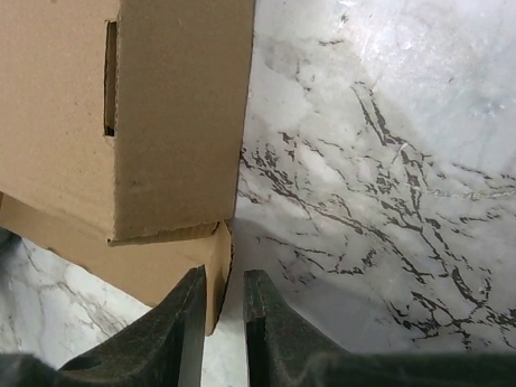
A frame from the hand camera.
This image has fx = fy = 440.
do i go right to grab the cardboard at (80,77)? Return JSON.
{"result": false}
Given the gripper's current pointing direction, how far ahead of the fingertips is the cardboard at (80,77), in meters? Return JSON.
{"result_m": 0.034}
